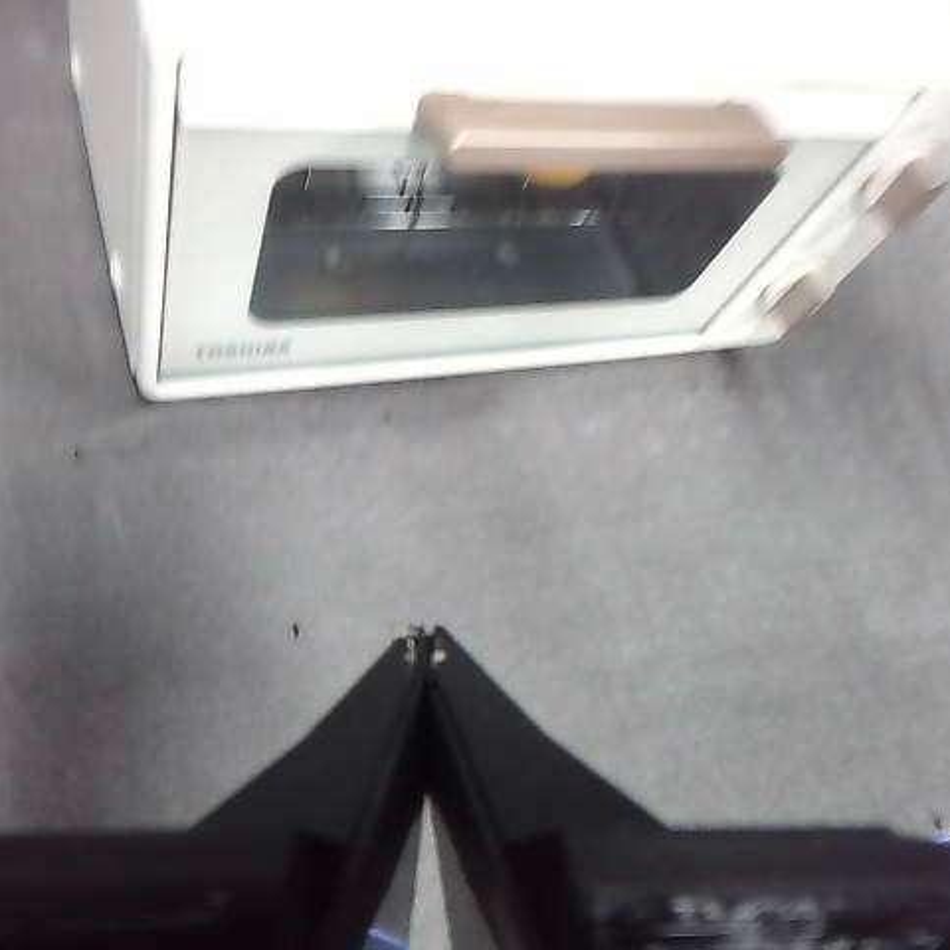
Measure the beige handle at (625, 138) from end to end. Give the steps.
Real size: about 13.1 cm
Opposite edges: (416, 131), (780, 144)
Apparent size = sqrt((780 - 416)^2 + (144 - 131)^2) = 364 px
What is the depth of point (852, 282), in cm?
61.7
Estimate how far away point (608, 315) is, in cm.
44.8
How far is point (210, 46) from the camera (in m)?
0.247
